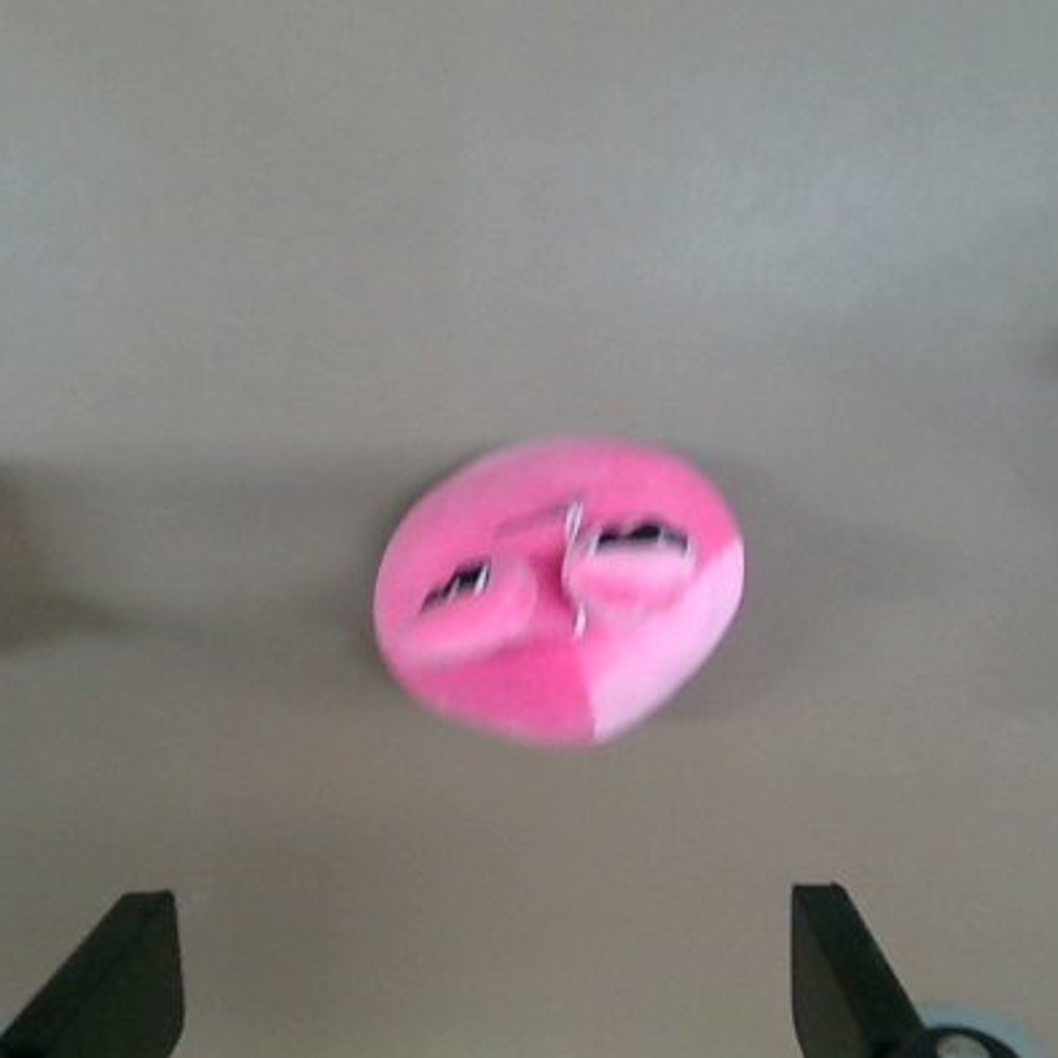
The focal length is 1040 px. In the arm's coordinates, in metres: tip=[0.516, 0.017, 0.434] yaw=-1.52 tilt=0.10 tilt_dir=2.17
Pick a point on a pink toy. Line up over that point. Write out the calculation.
Pink toy: at (559, 584)
Spot straight below the gripper: (575, 569)
Error right in the image: about -0.008 m
Error up in the image: about -0.011 m
Image right, in the arm's axes = (cos(yaw), sin(yaw)) = (cos(-1.52), sin(-1.52)) = (0.051, -0.999)
Image up, in the arm's axes = (-sin(yaw), cos(yaw)) = (0.999, 0.051)
Move = error right * image right + error up * image up = -0.008 * (0.051, -0.999) + (-0.011) * (0.999, 0.051) = (-0.011, 0.007) m
New position = tip + move = (0.516, 0.017) + (-0.011, 0.007) = (0.505, 0.024) m
Length of the move = sqrt((-0.011)^2 + 0.007^2) = 0.013 m
Already lined up (within 0.02 m)? 0.013 < 0.02, so yes
